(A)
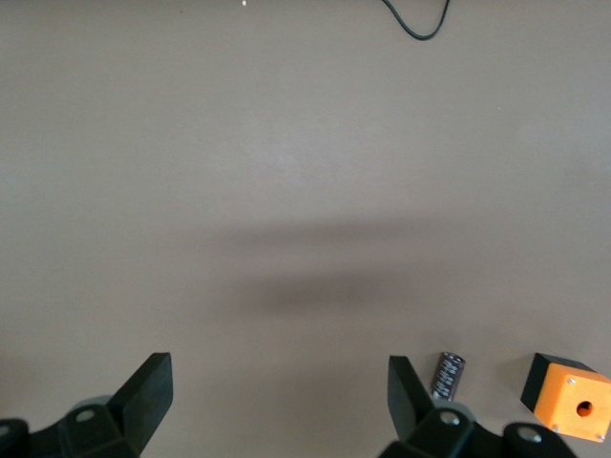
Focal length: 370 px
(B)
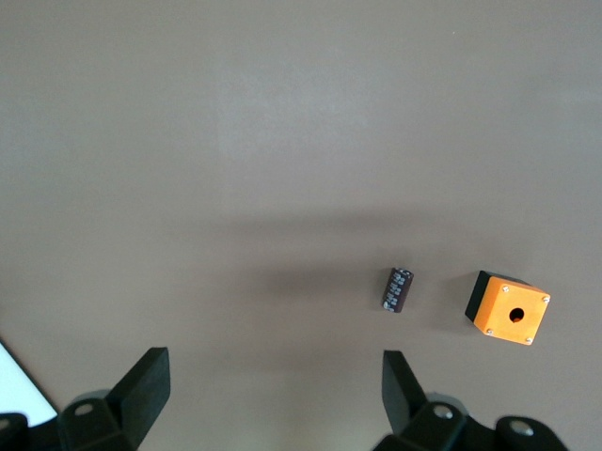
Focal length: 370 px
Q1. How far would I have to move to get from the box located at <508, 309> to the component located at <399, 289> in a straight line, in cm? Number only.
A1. 14.9

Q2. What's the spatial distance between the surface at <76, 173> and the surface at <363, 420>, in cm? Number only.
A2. 59.6

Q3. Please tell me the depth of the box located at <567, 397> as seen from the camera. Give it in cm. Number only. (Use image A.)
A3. 46.1

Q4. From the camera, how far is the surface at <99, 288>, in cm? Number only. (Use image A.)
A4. 50.5

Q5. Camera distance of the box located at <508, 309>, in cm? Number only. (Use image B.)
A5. 49.9

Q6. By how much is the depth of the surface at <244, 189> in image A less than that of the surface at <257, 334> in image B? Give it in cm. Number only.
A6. 8.8

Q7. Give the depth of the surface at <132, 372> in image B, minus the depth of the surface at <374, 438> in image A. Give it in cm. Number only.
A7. -40.7

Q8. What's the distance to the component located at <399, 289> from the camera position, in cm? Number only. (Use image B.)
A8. 52.9

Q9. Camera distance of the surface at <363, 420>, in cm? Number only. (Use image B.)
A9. 60.6

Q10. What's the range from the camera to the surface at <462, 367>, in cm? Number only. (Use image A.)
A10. 49.2

